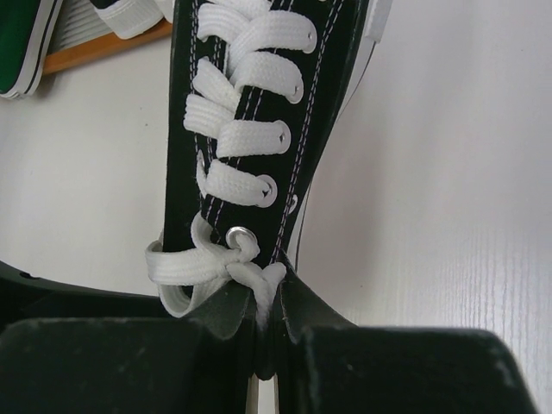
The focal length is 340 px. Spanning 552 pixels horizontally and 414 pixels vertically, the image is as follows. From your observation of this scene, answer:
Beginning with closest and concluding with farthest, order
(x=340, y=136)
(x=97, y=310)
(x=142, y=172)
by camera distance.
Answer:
(x=97, y=310) < (x=340, y=136) < (x=142, y=172)

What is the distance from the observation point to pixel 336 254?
0.283 metres

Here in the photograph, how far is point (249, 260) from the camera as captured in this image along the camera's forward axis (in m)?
0.113

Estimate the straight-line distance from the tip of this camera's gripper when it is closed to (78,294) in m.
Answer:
0.102

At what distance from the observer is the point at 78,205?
414mm

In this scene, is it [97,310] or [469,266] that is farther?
[469,266]

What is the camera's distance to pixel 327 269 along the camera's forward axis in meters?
0.285

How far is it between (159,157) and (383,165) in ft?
0.777

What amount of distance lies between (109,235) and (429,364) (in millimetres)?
411

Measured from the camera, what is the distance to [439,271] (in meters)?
0.252

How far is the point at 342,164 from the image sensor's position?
29.1 cm

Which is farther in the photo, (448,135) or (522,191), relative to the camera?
(448,135)

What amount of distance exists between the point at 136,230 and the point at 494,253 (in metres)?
0.337

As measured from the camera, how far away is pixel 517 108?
0.246 meters

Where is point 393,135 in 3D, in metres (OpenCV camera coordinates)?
(0.097, -0.061, 0.278)

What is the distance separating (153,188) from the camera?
37.0 cm

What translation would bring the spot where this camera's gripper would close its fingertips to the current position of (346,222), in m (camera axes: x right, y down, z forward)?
(0.063, -0.010, 0.135)

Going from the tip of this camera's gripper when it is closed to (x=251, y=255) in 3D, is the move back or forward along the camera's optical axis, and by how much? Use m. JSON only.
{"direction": "back", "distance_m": 0.039}

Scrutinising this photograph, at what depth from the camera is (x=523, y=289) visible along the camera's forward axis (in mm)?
230

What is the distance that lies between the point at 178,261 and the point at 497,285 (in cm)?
22.9

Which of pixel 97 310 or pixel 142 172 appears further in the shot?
pixel 142 172

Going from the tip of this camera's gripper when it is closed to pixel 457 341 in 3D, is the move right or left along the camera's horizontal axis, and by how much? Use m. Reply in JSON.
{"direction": "right", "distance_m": 0.022}

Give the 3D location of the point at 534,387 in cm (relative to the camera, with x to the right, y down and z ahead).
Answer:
(17.1, 11.8, 22.1)

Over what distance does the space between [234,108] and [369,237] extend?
0.652ft

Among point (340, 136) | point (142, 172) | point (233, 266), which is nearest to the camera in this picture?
point (233, 266)

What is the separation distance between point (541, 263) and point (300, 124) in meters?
0.220

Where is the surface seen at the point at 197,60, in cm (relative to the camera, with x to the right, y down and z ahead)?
(-2.6, -5.0, 11.2)
